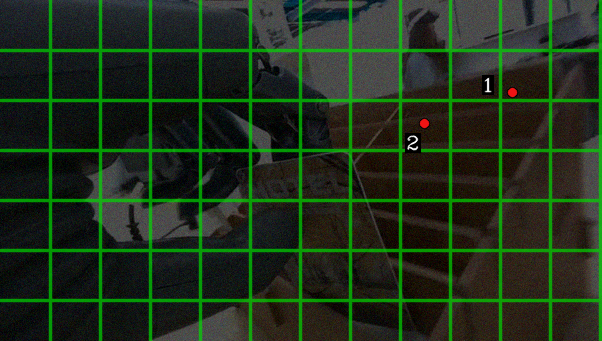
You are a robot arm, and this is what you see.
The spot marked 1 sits 177 millimeters from the camera.
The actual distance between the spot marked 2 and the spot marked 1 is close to 51 millimeters.
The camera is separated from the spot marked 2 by 201 millimeters.
